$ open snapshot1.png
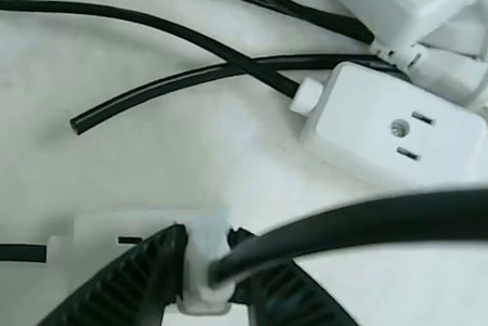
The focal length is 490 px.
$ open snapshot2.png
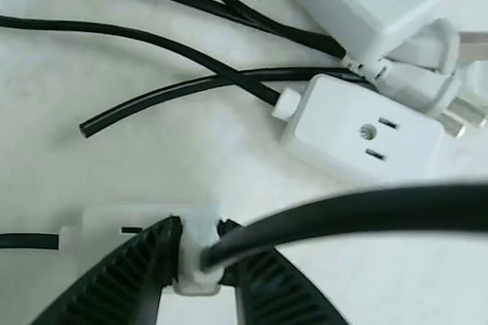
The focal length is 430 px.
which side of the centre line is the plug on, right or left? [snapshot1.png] right
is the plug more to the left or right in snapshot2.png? right
